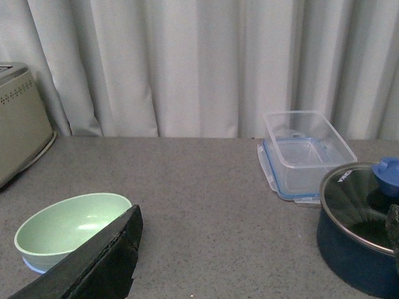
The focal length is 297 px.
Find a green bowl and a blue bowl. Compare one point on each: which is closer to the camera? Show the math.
Green bowl: pixel (67, 224), depth ≈ 41.6 cm
Blue bowl: pixel (31, 265), depth ≈ 32.8 cm
Depths: 32.8 < 41.6
Answer: blue bowl
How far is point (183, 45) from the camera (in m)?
0.596
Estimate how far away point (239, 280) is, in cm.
37.8
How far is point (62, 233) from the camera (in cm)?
40.8
